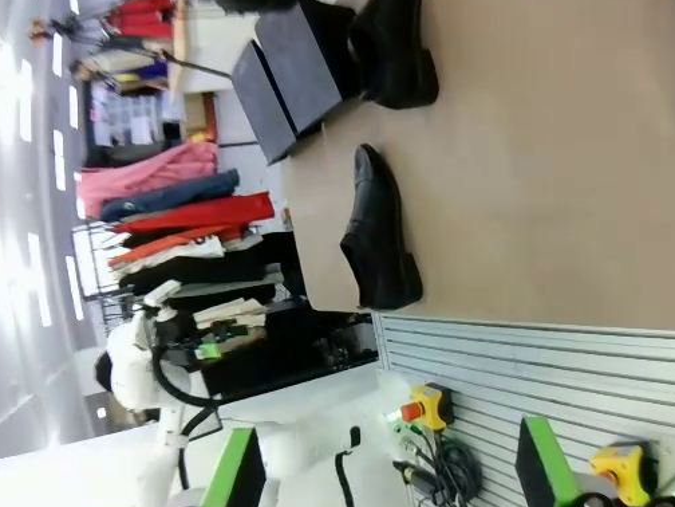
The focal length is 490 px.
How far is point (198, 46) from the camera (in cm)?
274.5
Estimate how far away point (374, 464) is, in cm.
129.2
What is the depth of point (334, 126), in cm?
90.6
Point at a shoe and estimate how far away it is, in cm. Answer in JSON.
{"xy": [374, 243], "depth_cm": 73.3}
